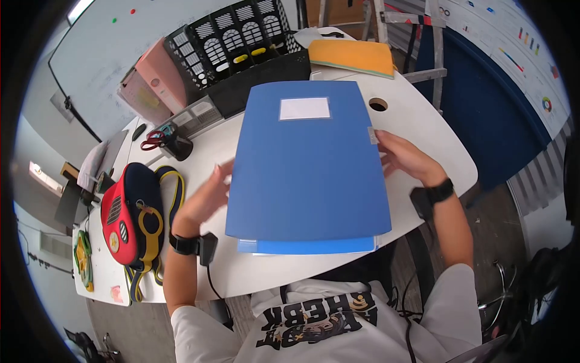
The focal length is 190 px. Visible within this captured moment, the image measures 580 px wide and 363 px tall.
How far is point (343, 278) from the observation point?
42.8cm

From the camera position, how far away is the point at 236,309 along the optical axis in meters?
0.936

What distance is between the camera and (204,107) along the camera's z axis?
1.552ft

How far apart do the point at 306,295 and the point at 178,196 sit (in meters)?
0.428

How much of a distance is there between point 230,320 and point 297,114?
0.493 metres

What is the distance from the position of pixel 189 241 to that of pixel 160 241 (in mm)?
219

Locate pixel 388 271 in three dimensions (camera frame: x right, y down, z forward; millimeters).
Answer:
(303, 308, 505)

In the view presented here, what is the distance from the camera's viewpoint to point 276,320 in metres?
0.309

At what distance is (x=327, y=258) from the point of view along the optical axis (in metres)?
0.345

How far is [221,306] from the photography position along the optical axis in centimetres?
37.3

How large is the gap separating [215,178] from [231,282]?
246 millimetres

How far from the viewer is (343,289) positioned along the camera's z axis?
336 mm

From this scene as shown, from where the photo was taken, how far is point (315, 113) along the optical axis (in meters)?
0.311

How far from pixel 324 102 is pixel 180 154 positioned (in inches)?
17.93

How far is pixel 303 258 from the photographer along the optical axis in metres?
0.348

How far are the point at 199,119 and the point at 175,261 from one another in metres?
0.431

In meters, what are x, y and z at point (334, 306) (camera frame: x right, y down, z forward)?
(0.079, 0.264, 0.312)

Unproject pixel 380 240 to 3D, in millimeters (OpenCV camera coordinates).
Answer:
(144, 106, 283)
